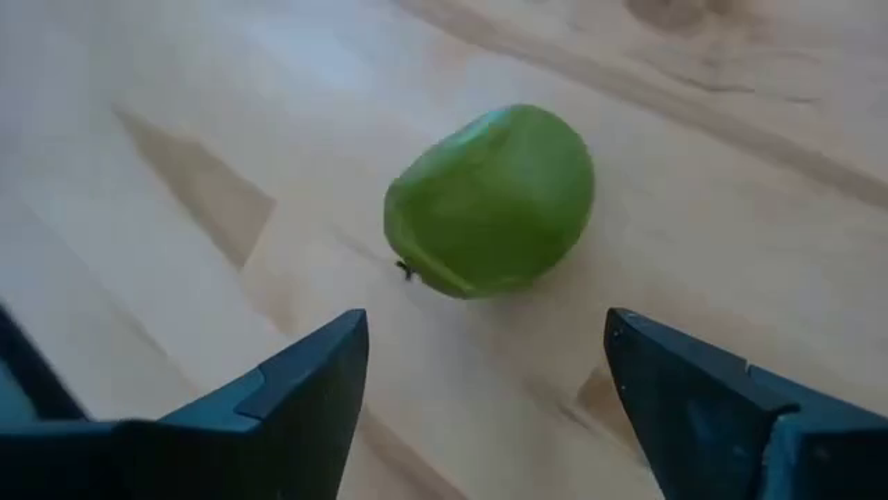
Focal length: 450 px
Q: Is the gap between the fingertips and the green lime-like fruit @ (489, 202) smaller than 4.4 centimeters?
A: yes
